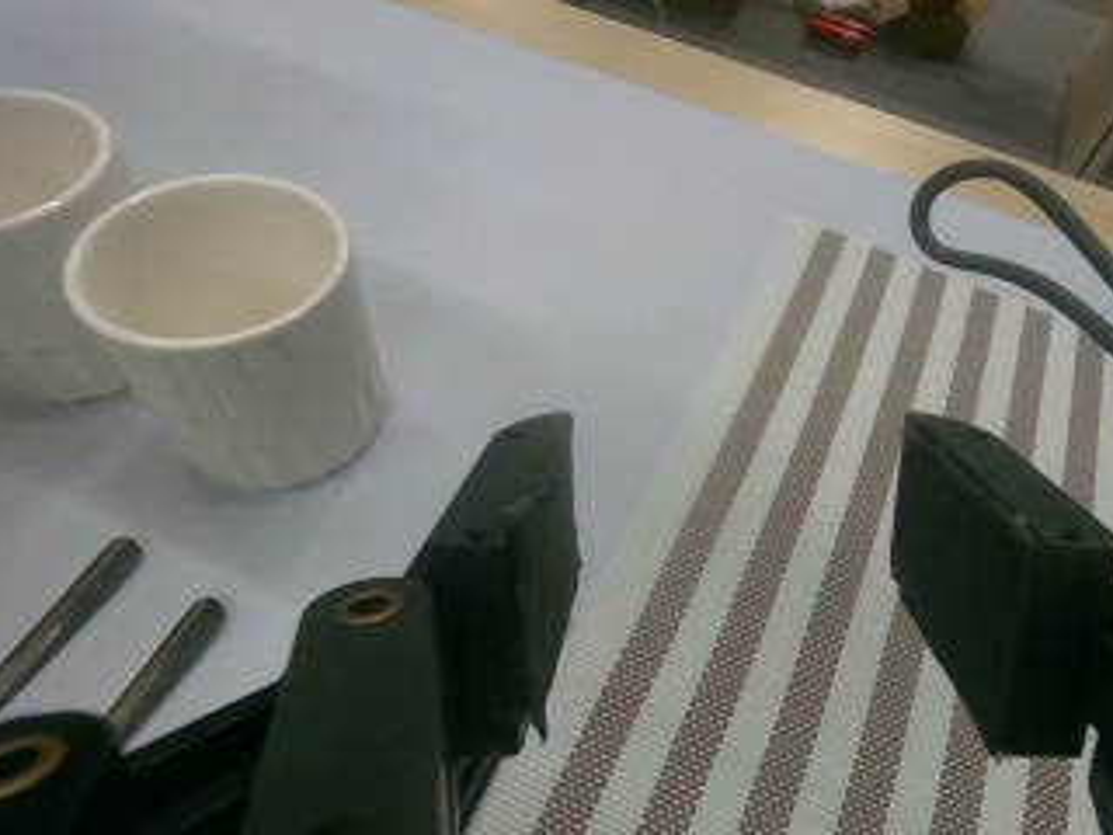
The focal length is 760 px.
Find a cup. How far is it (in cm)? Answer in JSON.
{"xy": [210, 269], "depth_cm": 21.2}
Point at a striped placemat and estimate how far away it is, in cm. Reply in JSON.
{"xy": [756, 714], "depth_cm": 20.2}
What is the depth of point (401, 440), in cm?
23.8
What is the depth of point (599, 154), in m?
0.336
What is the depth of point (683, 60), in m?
0.420
